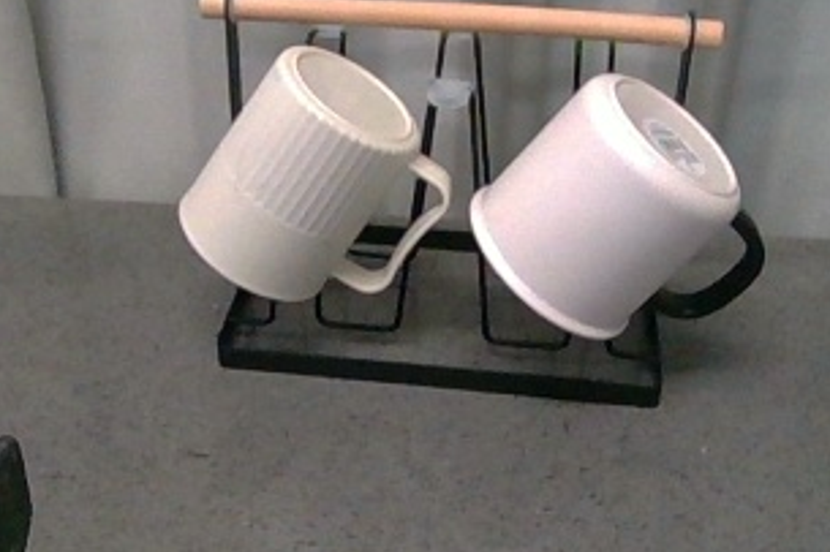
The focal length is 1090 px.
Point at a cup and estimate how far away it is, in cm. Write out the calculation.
Location: (317, 148)
Endpoints: (250, 292), (391, 92)
Apparent span = sqrt((391 - 250)^2 + (292 - 92)^2) = 245 px
Real span: about 11.5 cm
Distance = focal length * real span / apparent span = 1090 * 11.5 / 245 = 51.2 cm
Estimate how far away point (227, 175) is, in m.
0.499
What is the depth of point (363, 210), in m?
0.501
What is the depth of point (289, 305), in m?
0.600
